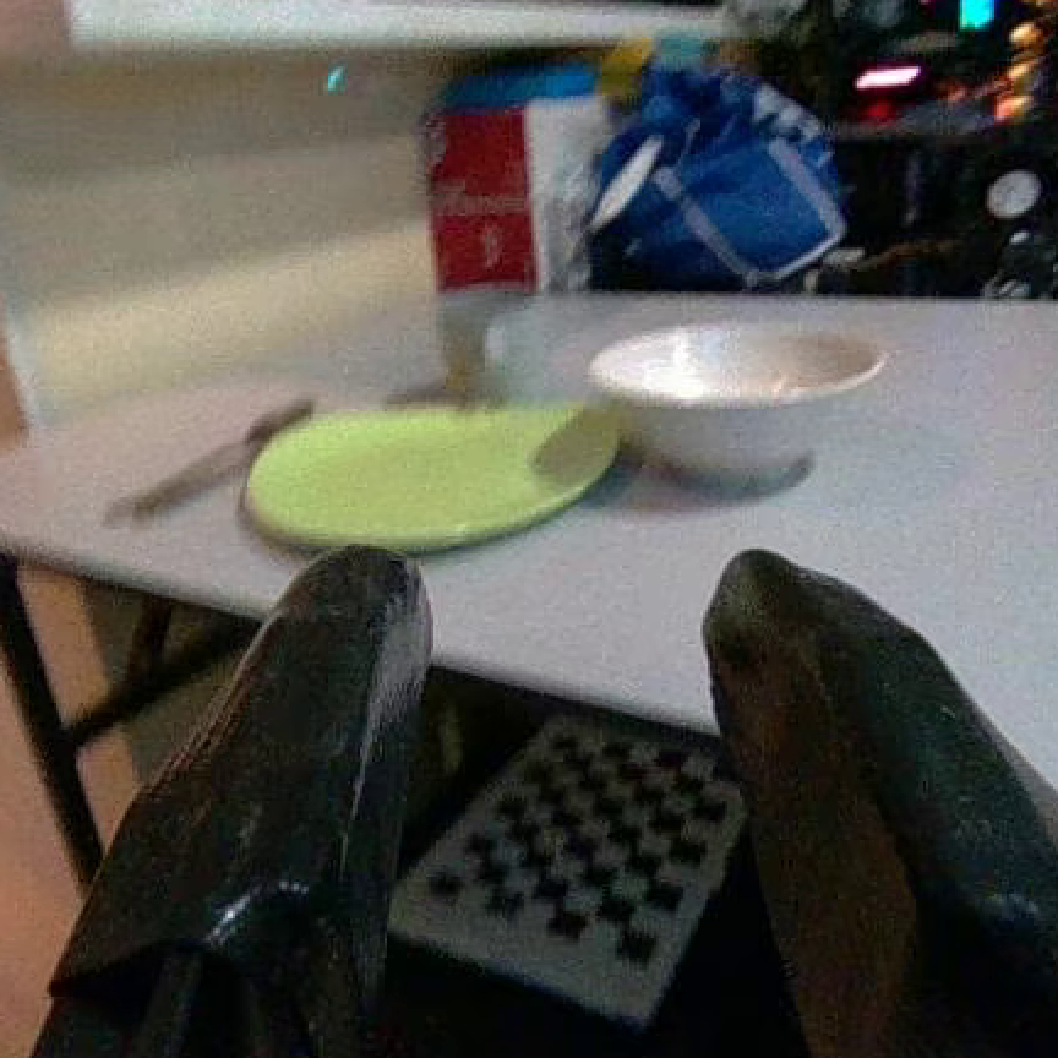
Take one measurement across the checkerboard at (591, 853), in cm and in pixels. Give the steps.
True span ≈ 24.2 cm
Opposite edges: (467, 807), (715, 900)
Span in pixels = √((715 - 467)² + (900 - 807)²) = 265 px
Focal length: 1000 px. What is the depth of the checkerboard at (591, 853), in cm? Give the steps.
Distance from the camera = focal length × true span / span in pixels = 1000 × 24.2 / 265 = 91.3 cm
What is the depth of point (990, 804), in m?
0.061
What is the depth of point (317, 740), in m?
0.066
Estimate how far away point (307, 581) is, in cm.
9.2
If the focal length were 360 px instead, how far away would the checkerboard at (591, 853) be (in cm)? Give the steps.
Distance from the camera = focal length × true span / span in pixels = 360 × 24.2 / 265 = 32.9 cm
